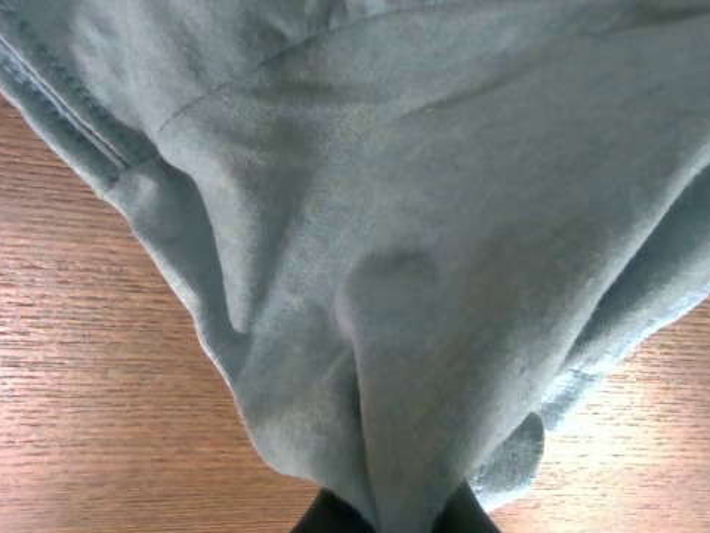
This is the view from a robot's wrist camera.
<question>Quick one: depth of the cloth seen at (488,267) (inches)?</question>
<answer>4.3 in</answer>
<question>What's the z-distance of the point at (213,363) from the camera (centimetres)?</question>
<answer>14.1 cm</answer>
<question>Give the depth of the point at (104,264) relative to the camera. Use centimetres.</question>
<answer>12.9 cm</answer>
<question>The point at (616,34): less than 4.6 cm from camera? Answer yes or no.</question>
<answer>no</answer>
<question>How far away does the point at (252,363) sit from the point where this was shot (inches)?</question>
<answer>4.9 in</answer>
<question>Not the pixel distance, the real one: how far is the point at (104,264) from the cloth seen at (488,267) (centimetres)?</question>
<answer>9.7 cm</answer>
